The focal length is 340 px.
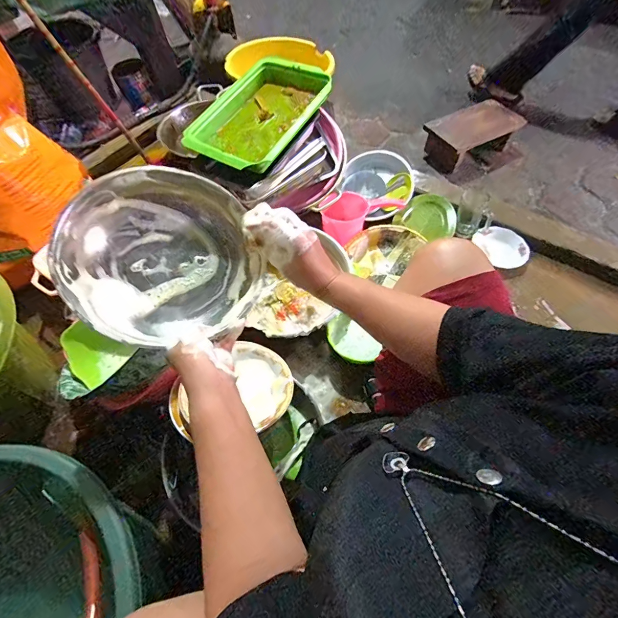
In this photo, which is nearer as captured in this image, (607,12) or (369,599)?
(369,599)

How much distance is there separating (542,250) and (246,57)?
1248 millimetres

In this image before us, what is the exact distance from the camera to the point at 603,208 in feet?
3.786

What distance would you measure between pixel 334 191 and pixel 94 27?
3.541 ft

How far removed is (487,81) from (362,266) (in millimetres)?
1082

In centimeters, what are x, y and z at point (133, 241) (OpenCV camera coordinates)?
(-24.6, -9.4, 47.3)

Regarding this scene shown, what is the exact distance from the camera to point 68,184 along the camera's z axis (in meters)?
0.872

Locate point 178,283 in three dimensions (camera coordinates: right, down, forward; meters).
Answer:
(-0.187, -0.037, 0.482)

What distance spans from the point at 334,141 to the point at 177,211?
0.700 meters

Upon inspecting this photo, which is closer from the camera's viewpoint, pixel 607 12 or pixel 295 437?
pixel 295 437

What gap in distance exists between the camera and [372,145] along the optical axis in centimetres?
142.9

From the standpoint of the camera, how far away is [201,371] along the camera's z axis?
37.0 centimetres

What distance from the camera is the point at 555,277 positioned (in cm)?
92.5

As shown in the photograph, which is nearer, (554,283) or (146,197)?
(146,197)

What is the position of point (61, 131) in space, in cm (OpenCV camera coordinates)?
(-94.2, -67.6, 128.3)

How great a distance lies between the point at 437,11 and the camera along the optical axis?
6.212 ft

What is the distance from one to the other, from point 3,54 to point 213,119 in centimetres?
48.5

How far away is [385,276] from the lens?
0.969 metres

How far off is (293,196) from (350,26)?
169.3cm

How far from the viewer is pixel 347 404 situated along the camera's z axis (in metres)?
0.806

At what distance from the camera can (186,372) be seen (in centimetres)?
37.2

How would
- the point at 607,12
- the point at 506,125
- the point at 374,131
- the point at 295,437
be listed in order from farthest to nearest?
the point at 607,12 → the point at 374,131 → the point at 506,125 → the point at 295,437

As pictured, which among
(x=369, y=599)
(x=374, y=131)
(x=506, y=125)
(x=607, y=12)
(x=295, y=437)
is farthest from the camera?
(x=607, y=12)
